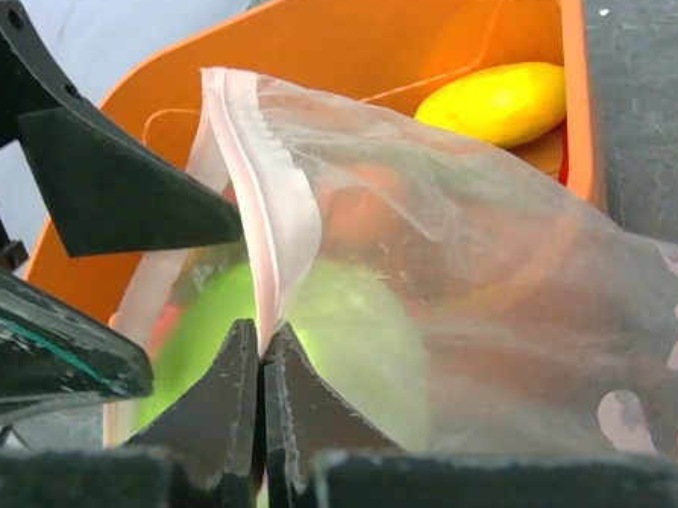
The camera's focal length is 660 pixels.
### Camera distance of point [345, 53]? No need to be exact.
approximately 0.51 metres

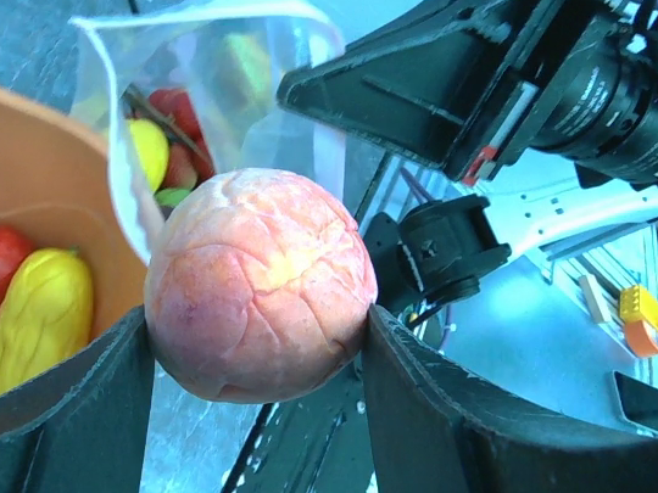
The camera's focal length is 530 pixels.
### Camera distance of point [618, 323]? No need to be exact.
approximately 0.87 metres

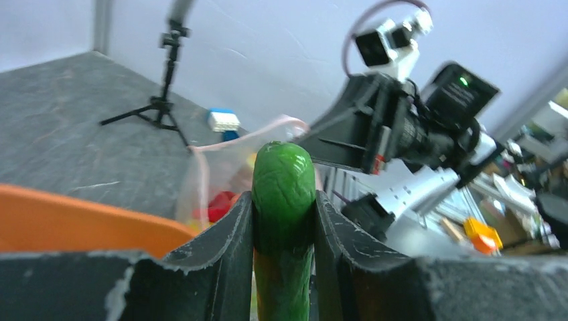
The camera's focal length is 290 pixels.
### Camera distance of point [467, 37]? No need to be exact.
approximately 0.61 metres

